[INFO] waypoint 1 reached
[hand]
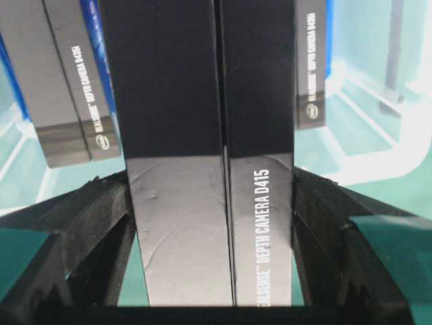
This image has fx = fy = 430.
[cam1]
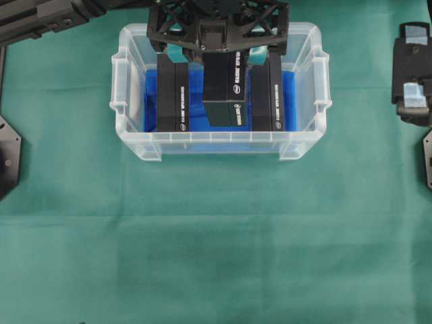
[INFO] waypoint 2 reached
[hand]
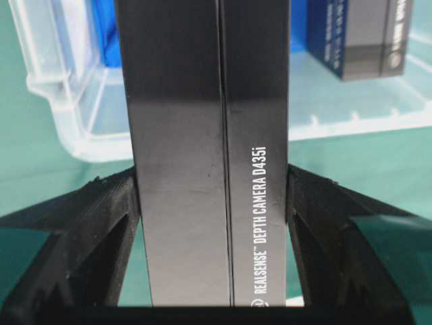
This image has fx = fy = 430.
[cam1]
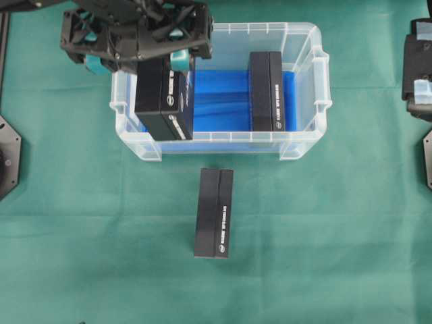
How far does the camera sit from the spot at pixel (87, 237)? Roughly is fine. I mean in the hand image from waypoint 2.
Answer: Approximately 4 inches
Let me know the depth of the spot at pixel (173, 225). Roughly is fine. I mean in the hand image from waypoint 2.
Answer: Approximately 6 inches
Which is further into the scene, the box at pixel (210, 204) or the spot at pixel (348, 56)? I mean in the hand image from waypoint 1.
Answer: The spot at pixel (348, 56)
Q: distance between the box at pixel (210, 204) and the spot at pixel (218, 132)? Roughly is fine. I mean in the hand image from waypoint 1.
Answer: Approximately 1 inch
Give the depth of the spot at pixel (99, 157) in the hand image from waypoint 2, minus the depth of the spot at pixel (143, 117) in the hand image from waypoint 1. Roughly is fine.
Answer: 6 inches
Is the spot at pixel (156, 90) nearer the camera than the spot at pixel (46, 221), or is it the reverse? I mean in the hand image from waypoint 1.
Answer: The spot at pixel (46, 221)
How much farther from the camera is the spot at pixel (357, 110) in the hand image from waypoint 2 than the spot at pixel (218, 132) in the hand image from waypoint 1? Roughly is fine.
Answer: 7 inches
